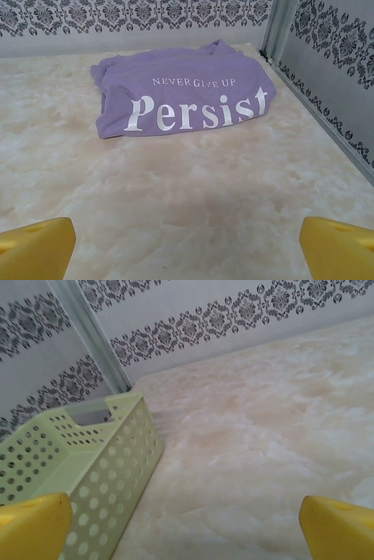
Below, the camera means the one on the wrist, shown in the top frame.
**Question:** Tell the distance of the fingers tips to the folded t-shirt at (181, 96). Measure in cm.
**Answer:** About 22.4 centimeters

